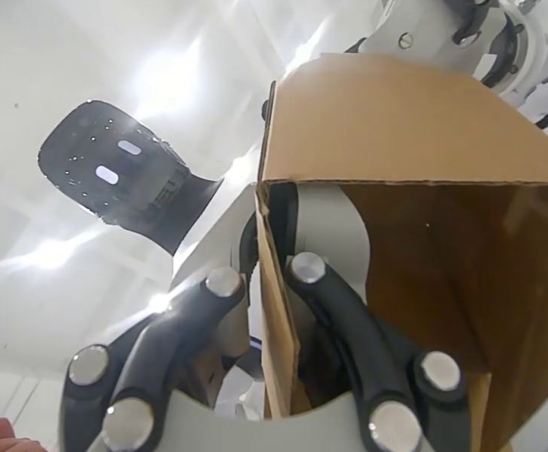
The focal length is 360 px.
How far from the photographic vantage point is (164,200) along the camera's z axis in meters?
0.56

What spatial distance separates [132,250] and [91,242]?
47.9 centimetres

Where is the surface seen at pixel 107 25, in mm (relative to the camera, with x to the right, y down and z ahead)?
(-1682, -2057, 3413)

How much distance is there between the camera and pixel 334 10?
4590mm

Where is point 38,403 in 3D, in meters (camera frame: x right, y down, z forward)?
(-2.643, 2.026, 4.145)

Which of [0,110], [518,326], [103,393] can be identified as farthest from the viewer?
[0,110]

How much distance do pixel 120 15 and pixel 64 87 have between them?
94.8 cm

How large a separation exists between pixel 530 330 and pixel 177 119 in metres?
4.46

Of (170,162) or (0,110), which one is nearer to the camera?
(170,162)

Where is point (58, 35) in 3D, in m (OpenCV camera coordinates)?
(-2.106, -1.873, 3.240)

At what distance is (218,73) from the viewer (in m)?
4.21

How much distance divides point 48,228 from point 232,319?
14.857 feet

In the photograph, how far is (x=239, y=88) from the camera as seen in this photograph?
4.42m

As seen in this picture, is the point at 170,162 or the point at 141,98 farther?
the point at 141,98

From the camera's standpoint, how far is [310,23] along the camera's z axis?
177.20 inches

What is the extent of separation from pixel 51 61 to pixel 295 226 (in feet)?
13.84

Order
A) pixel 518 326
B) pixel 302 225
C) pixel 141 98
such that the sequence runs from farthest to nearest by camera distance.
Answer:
pixel 141 98, pixel 518 326, pixel 302 225

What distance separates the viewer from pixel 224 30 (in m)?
4.03

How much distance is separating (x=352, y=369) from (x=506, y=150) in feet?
0.23

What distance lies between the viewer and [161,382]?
0.07 metres

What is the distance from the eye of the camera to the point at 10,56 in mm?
3120

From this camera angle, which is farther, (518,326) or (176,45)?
(176,45)

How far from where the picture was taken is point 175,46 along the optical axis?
3844mm
